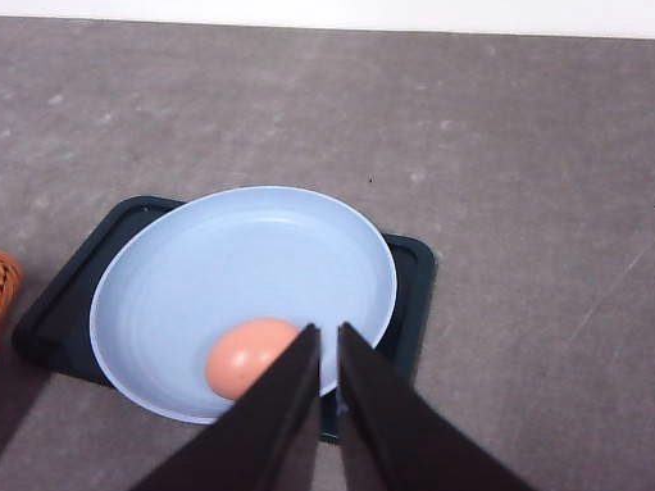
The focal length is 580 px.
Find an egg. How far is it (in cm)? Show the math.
Pixel: (248, 349)
Opposite edges: (210, 385), (277, 318)
Span in the image = √((277 - 210)² + (385 - 318)²) = 95 px
Real span ≈ 5.3 cm
Distance = focal length · real span / span in the image = 580 · 5.3 / 95 = 32.4 cm
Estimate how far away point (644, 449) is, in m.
0.320
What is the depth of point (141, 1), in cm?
78.9
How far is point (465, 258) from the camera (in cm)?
43.5
